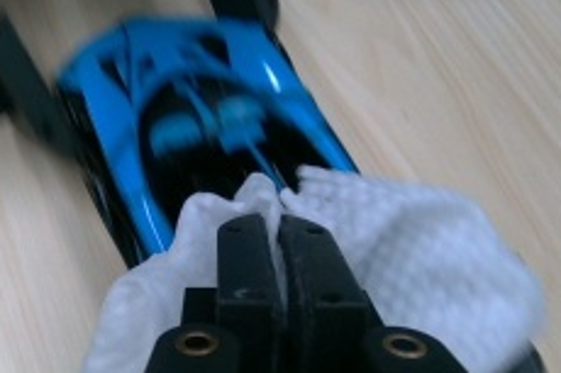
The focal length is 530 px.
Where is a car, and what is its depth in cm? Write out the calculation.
Position in the image: (186, 96)
Edge pixels: (83, 163), (293, 72)
Apparent span = sqrt((293 - 83)^2 + (163 - 72)^2) = 229 px
Actual span ≈ 6.7 cm
Depth = focal length * actual span / apparent span = 530 * 6.7 / 229 = 15.5 cm
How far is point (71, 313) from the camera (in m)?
0.136
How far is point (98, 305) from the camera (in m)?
0.138
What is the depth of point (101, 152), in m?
0.136
